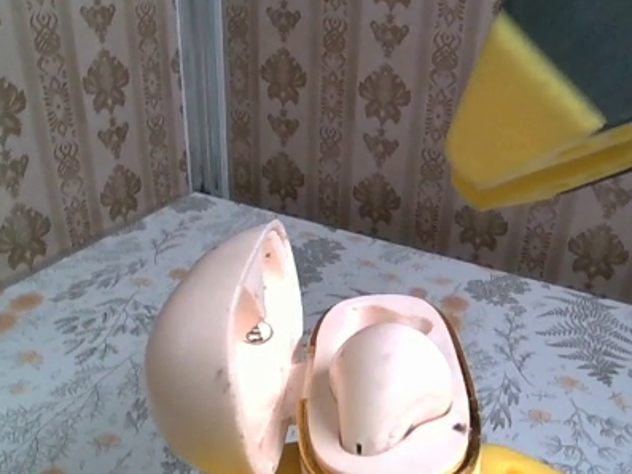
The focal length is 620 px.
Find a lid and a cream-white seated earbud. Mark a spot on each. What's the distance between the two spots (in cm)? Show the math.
Lid: pixel (226, 333), depth ≈ 6.5 cm
Cream-white seated earbud: pixel (390, 372), depth ≈ 7.0 cm
Offset across the image ≈ 1.8 cm
Depth offset = 7.0 - 6.5 = 0.5 cm
Total distance = sqrt(offset across the image^2 + depth offset^2) = sqrt(1.8^2 + 0.5^2) = 1.9 cm
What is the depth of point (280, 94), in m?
0.809
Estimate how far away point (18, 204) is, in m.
0.638
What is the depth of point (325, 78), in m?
0.773
